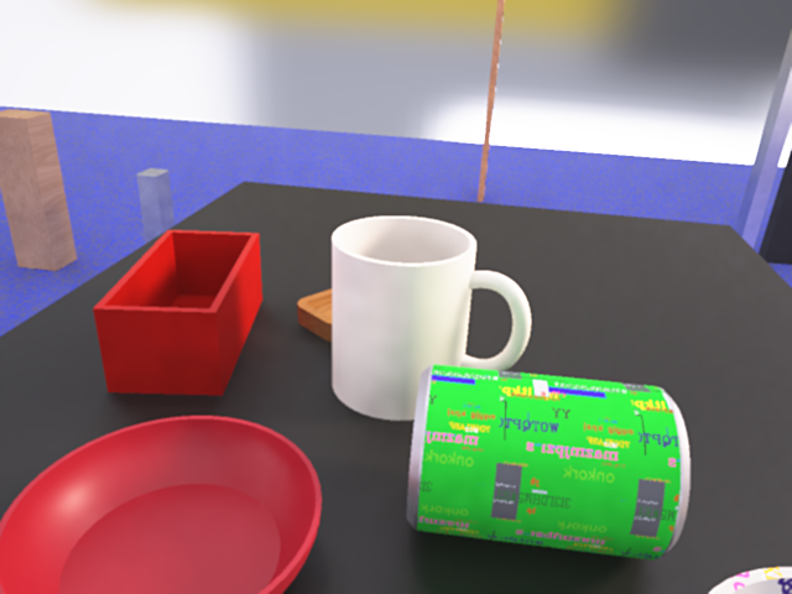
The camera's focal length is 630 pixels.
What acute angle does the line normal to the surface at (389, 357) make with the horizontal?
0°
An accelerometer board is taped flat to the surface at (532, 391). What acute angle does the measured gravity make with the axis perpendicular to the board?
5°
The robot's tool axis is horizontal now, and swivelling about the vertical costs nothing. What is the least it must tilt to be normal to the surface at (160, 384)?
0°
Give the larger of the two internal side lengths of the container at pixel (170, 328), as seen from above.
126 mm
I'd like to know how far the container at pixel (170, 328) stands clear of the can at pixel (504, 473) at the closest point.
128 mm
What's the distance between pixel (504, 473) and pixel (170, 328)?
213 mm
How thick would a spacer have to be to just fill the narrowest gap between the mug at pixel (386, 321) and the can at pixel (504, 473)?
33 mm
